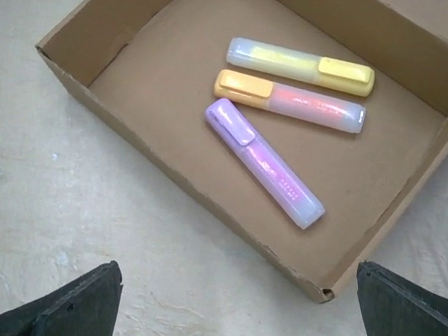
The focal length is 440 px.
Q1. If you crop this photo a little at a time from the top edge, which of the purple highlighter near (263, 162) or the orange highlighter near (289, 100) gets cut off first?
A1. The orange highlighter.

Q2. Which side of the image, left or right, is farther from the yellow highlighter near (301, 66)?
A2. Left.

